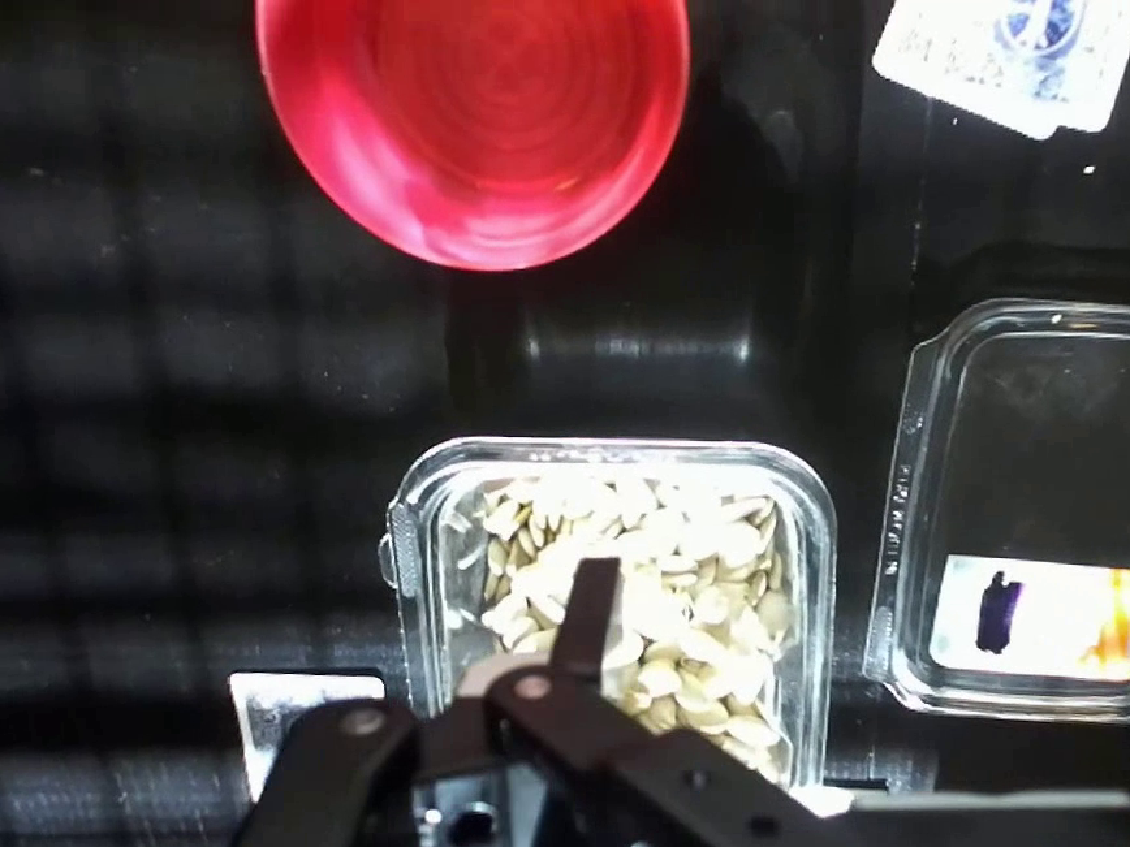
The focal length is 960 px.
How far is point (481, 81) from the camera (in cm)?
31.8
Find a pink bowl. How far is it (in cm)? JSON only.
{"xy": [492, 129], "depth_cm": 32.3}
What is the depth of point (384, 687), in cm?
41.6
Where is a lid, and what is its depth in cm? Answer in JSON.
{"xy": [1085, 430], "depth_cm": 36.0}
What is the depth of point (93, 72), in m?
0.32
